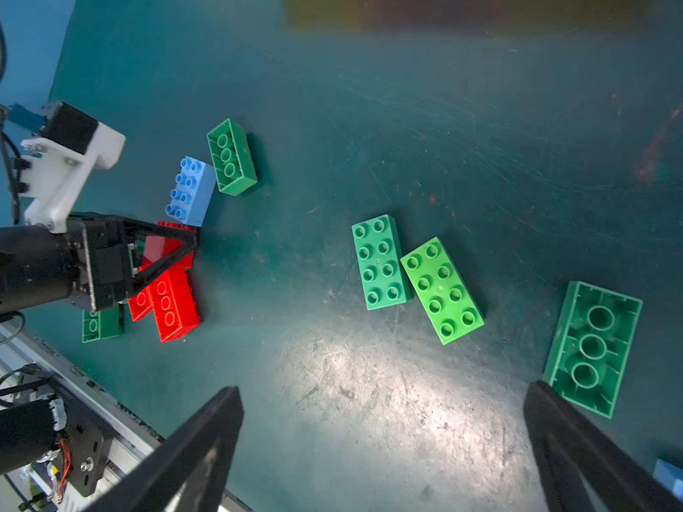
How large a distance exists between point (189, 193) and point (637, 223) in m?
0.378

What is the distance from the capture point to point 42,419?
37.6 cm

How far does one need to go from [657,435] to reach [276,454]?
0.274 meters

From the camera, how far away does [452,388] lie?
0.211 metres

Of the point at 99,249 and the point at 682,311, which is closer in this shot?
the point at 682,311

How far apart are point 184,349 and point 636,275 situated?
39.5 centimetres

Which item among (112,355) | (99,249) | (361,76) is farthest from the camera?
(112,355)

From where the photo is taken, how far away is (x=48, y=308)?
457 mm

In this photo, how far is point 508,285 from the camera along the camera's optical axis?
19.7 cm

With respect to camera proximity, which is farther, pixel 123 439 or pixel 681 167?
pixel 123 439

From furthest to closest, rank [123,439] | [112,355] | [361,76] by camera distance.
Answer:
[112,355] > [123,439] > [361,76]

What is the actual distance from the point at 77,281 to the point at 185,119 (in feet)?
0.680

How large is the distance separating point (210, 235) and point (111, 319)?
16.2 cm

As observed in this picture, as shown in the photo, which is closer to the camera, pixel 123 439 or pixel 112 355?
pixel 123 439

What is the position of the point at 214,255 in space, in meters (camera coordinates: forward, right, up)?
(0.326, -0.133, 0.002)

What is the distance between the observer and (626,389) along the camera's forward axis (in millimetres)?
166

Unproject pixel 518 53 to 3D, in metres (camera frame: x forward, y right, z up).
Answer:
(0.200, 0.135, 0.144)

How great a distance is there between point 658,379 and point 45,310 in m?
0.671

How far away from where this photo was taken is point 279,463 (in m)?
0.273

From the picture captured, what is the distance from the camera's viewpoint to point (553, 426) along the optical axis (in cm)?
7.8

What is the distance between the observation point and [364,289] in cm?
22.7

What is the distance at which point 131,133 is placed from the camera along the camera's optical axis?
16.02 inches

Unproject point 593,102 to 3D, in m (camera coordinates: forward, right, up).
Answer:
(0.177, 0.174, 0.099)
